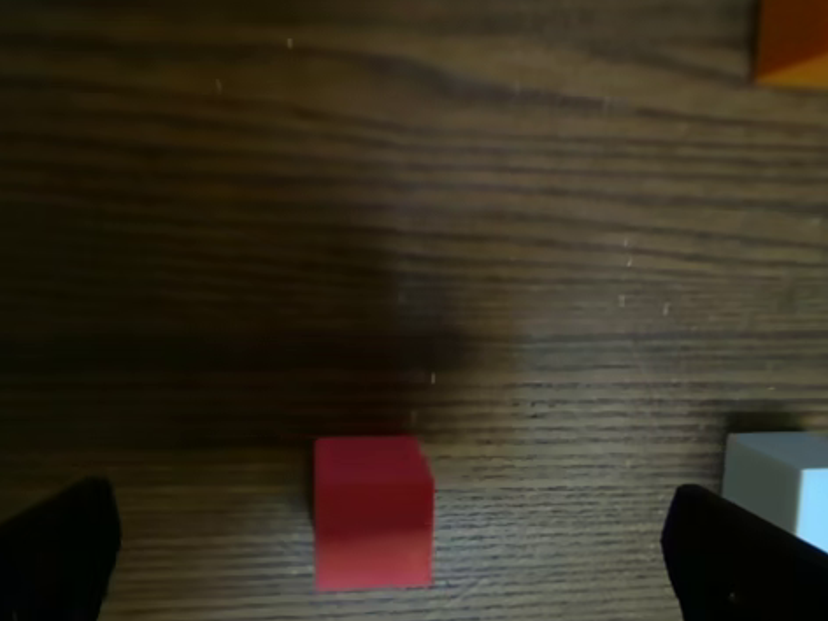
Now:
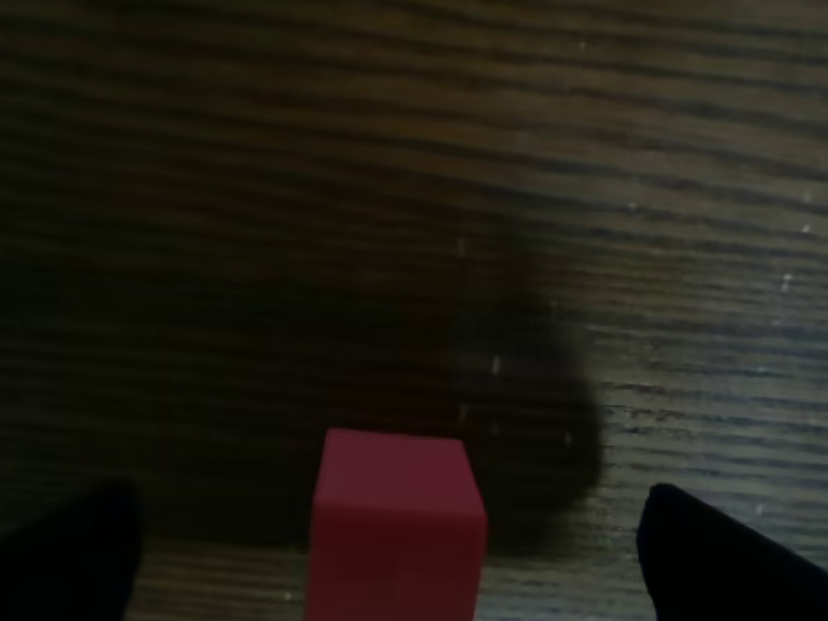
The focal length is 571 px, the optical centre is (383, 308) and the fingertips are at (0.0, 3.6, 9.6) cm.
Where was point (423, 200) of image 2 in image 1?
[371, 267]
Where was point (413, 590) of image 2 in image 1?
[389, 535]
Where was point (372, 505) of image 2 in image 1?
[356, 480]
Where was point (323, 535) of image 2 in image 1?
[324, 504]
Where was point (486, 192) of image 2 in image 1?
[414, 258]
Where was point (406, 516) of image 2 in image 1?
[380, 483]
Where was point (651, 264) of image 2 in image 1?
[531, 297]
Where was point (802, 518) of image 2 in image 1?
[658, 466]
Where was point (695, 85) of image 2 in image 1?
[544, 176]
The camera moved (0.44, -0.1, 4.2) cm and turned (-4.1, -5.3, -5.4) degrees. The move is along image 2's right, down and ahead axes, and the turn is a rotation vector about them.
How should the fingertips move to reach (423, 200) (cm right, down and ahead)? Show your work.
Same point in image 1: (371, 267)
Lens distortion: small
Corrected for the turn = (371, 267) rotated by (4.1, 5.3, 5.4) degrees = (430, 227)
Parallax in y = 227 - 200 = 27 px
Pixels from centre = 227 - 308 = -81 px
Depth = (focal length · move down - pixels from centre · move ahead) / parallax = (571 · (-0.1) - (-81) · 4.2) / 27 = (-57.1 - (-340.2)) / 27 = 283.1 / 27 = 10.5 cm
Right of the camera = (x - centre x) · depth / focal length = (423 - 383) · 10.5 / 571 = 0.7 cm
Down from the camera = (y - centre y) · depth / focal length = (200 - 308) · 10.5 / 571 = -2.0 cm
Offset = (right, down, depth) - fingertips = (0.7, -2.0, 10.5) - (0.0, 3.6, 9.6) = (0.7, -5.6, 0.9) cm
Would closing now pinch that exact spot? no
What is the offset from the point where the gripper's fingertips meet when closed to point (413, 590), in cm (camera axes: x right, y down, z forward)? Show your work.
Same point in image 1: (389, 535)
Lens distortion: small
Corrected for the turn = (389, 535) rotated by (4.1, 5.3, 5.4) degrees = (422, 492)
Parallax in y = 492 - 590 = -98 px
Pixels from centre = 492 - 308 = 184 px
Depth = (focal length · move down - pixels from centre · move ahead) / parallax = (571 · (-0.1) - 184 · 4.2) / (-98) = (-57.1 - 772.8) / (-98) = -829.9 / (-98) = 8.5 cm
Right of the camera = (x - centre x) · depth / focal length = (413 - 383) · 8.5 / 571 = 0.4 cm
Down from the camera = (y - centre y) · depth / focal length = (590 - 308) · 8.5 / 571 = 4.2 cm
Offset = (right, down, depth) - fingertips = (0.4, 4.2, 8.5) - (0.0, 3.6, 9.6) = (0.4, 0.6, -1.1) cm
Would closing now pinch that exact spot? yes
